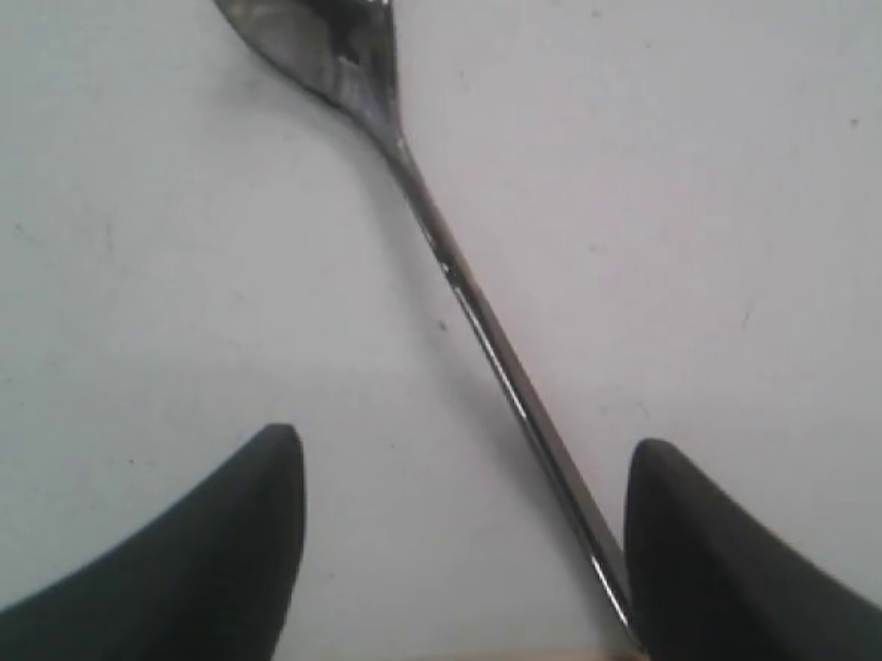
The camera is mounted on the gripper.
### need to line the fingers up with the spoon, which way, left or right?
(a) right
(b) left
b

### Vertically, in the gripper's view, how far is the spoon from the jaws' center line?
(a) down by 7.3 cm
(b) up by 7.3 cm
b

### Would the spoon remain out ahead of the end effector after it moves 10 cm forward?
(a) Yes
(b) No
b

